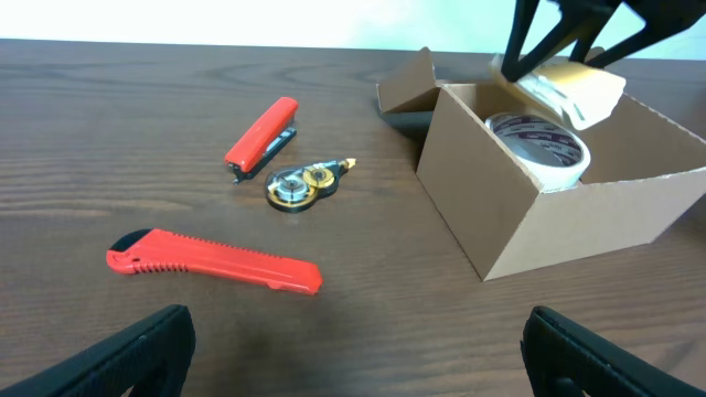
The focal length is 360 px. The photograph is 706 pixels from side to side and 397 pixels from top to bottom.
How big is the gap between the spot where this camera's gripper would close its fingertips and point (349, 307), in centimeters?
16.2

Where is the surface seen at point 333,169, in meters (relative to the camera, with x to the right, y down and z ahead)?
(-0.021, -0.028, 0.340)

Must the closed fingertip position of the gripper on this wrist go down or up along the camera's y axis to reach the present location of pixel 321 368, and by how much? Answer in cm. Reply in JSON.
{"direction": "down", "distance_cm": 7.1}

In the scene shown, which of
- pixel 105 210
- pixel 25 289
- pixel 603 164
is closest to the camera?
pixel 25 289

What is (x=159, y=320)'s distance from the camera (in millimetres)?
82

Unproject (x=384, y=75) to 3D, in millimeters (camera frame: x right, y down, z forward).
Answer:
(42, -184, 532)

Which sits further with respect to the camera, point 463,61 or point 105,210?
point 463,61

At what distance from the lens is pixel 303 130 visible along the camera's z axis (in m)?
0.40

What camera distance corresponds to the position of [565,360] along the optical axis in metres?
0.08

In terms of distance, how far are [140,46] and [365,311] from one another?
1.653 feet

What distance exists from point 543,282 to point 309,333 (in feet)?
0.63

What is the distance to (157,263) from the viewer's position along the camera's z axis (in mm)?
246

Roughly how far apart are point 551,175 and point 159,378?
0.28 m

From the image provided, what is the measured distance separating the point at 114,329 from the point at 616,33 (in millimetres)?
892

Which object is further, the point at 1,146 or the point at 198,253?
the point at 1,146

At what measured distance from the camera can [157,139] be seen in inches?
14.26

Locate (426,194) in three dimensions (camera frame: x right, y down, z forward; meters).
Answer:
(0.068, -0.005, 0.349)

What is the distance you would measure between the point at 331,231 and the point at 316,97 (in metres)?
0.23

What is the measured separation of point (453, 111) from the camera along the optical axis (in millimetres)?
288

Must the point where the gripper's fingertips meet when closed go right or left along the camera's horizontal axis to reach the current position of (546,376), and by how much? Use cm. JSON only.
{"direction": "right", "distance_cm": 4.6}

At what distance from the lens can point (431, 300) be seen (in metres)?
0.26

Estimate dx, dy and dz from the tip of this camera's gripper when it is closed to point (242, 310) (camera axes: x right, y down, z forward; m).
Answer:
(-0.076, 0.041, 0.145)

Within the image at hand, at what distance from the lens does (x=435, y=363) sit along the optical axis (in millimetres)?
231

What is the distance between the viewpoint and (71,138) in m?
0.35

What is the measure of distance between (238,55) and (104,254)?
36.4 centimetres

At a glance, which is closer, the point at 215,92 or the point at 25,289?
the point at 25,289

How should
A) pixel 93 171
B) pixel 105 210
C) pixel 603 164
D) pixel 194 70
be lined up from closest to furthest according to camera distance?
pixel 105 210
pixel 93 171
pixel 603 164
pixel 194 70
